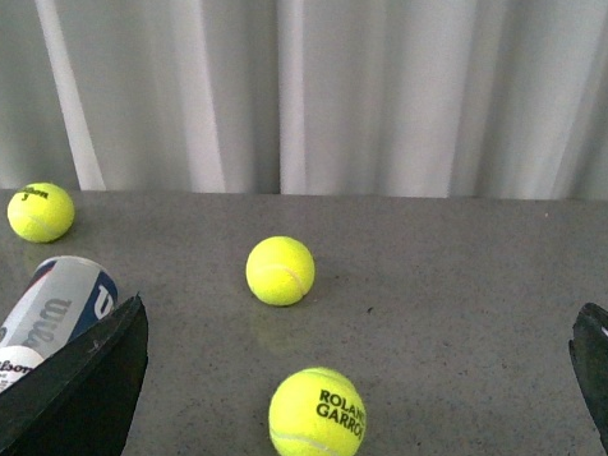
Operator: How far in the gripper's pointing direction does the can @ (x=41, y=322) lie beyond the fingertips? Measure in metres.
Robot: around 0.210 metres
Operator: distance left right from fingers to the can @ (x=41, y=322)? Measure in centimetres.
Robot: left by 21.3 centimetres
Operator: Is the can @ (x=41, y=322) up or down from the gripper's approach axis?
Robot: down
